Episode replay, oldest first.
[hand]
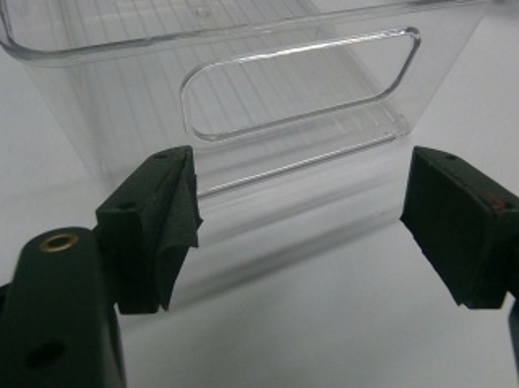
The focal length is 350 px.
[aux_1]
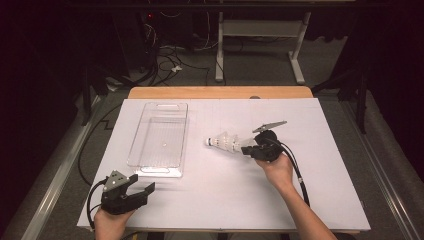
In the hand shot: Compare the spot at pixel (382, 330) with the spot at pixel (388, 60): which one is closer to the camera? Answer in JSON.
{"result": "spot at pixel (382, 330)"}
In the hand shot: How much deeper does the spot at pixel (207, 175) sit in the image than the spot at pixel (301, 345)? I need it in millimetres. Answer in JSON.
{"result_mm": 34}
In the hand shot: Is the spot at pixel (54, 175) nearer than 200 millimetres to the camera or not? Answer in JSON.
{"result": true}
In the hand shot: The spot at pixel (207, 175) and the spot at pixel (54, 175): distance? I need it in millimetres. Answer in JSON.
{"result_mm": 65}
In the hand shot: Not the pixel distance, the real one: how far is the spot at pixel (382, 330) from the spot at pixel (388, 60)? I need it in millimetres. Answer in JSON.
{"result_mm": 168}
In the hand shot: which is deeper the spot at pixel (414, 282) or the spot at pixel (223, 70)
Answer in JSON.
{"result": "spot at pixel (223, 70)"}
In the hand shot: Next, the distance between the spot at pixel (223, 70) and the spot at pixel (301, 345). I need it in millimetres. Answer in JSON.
{"result_mm": 149}
